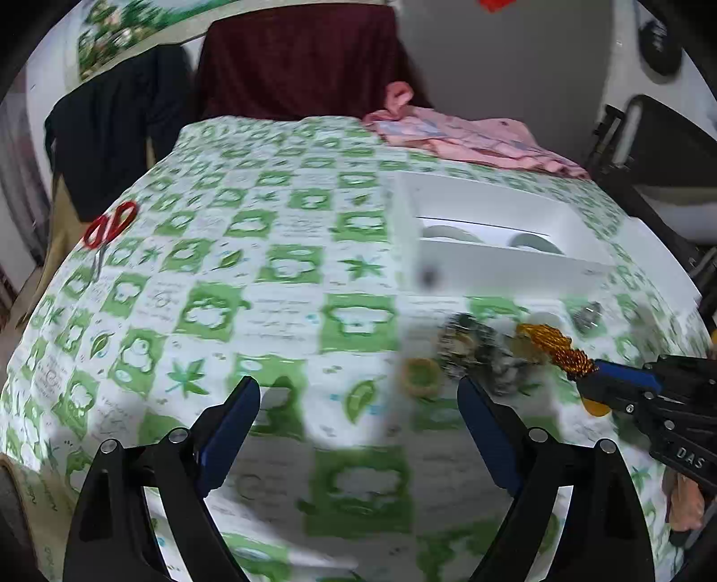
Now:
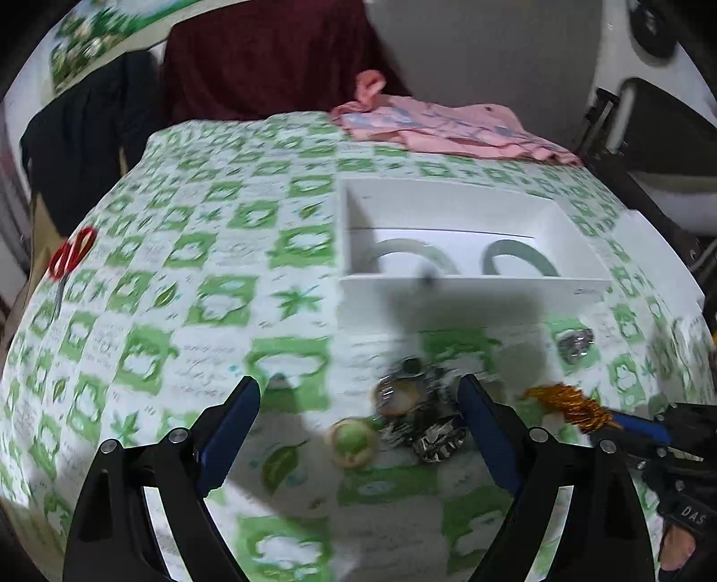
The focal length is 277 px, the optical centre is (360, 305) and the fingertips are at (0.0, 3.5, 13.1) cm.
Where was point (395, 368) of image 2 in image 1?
[451, 321]
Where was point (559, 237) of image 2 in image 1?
[570, 233]
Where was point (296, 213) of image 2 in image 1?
[349, 201]
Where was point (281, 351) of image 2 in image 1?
[353, 304]
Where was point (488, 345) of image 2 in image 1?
[519, 311]
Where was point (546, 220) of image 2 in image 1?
[559, 218]
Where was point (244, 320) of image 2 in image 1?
[316, 279]
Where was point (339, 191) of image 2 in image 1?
[395, 182]
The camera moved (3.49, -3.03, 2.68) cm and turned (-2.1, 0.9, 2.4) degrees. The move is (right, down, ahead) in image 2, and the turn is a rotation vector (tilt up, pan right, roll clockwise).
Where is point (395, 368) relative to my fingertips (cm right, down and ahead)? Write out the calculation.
Match in image 1: (451, 321)
Lens distortion: small
Corrected for the turn = (451, 321) rotated by (2.1, -0.9, -2.4) degrees = (446, 307)
Disparity in y = 307 - 368 = -61 px
Pixels from centre = 307 - 305 = 2 px
Depth = (focal length * move down - pixels from centre * move ahead) / disparity = (277 * (-3.03) - 2 * 2.68) / (-61) = (-839.31 - 5.36) / (-61) = -844.67 / (-61) = 13.8 cm
Right of the camera = (x - centre x) * depth / focal length = (395 - 360) * 13.8 / 277 = 1.7 cm
Down from the camera = (y - centre y) * depth / focal length = (368 - 305) * 13.8 / 277 = 3.1 cm
Offset = (right, down, depth) - fingertips = (1.7, 3.1, 13.8) - (0.0, 3.5, 13.1) = (1.7, -0.4, 0.7) cm
Between the fingers? maybe
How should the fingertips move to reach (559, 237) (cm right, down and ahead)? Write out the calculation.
Match in image 1: (570, 233)
Lens distortion: too large to triangulate
Depth by eye ~ 18.3 cm
Right of the camera ~ 16.7 cm
Down from the camera ~ -5.7 cm
Offset = (right, down, depth) - fingertips = (16.7, -5.7, 18.3) - (0.0, 3.5, 13.1) = (16.7, -9.2, 5.2) cm
Between the fingers? no
